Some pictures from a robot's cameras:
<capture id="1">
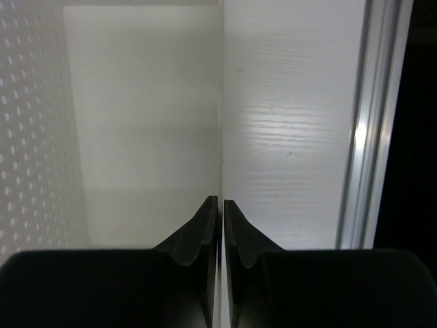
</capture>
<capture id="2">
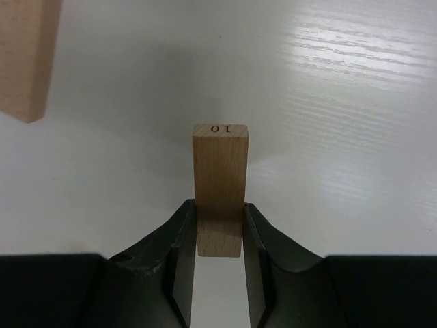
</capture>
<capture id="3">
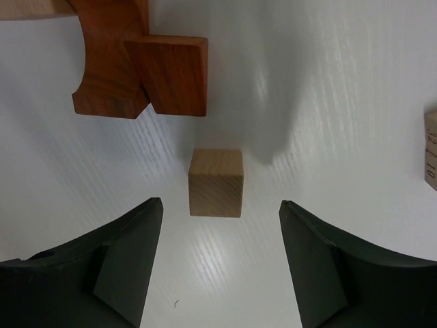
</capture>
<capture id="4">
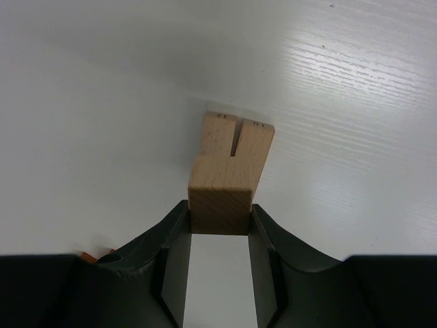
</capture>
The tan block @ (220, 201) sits 12.3 centimetres from the camera.
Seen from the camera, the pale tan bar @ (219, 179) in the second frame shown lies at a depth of 12.3 centimetres.
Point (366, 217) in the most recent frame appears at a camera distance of 23.2 centimetres.
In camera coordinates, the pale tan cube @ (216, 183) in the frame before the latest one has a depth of 14.3 centimetres.
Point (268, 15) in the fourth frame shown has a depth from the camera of 17.4 centimetres.
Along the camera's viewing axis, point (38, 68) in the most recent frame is 21.1 centimetres out.
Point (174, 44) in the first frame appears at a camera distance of 19.6 centimetres.
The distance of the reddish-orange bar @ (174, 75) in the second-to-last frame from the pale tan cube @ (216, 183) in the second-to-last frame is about 5.8 centimetres.
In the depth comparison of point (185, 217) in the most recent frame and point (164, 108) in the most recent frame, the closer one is point (185, 217) in the most recent frame.
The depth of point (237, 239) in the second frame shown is 14.1 centimetres.
